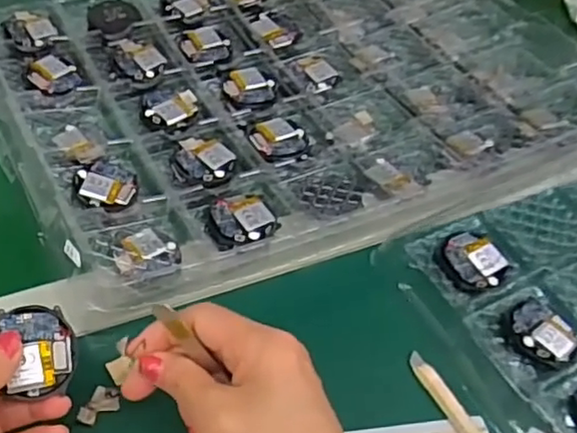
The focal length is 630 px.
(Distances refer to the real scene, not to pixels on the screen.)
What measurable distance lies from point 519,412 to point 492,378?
0.076 feet

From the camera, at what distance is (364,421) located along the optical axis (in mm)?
420

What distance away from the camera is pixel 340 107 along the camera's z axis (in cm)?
51.8

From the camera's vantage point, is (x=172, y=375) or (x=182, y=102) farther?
(x=182, y=102)

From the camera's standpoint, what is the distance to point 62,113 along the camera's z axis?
1.471ft

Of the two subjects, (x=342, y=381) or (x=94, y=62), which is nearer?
(x=342, y=381)

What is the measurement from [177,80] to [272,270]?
0.594ft

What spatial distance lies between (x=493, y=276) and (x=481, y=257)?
1.4 centimetres

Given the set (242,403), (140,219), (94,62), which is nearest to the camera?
(242,403)

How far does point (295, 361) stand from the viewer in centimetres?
26.8

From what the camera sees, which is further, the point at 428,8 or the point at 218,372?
the point at 428,8

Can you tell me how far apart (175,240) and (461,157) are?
22.6cm

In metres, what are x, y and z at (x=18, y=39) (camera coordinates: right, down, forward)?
(-0.207, -0.137, 0.468)

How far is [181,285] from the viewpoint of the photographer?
379 millimetres

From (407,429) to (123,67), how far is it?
1.064 ft

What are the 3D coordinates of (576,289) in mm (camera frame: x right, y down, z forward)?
(176, 50, 459)

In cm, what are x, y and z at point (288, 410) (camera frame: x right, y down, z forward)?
(-0.1, 7.9, 25.9)

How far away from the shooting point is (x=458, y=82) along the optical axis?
567mm

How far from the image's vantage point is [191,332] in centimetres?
28.1

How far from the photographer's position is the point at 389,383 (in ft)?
1.363

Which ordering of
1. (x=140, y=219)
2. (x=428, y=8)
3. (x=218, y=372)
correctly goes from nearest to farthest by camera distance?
1. (x=218, y=372)
2. (x=140, y=219)
3. (x=428, y=8)

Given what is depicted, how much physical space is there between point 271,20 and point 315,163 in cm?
15.9

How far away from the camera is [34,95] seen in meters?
0.448
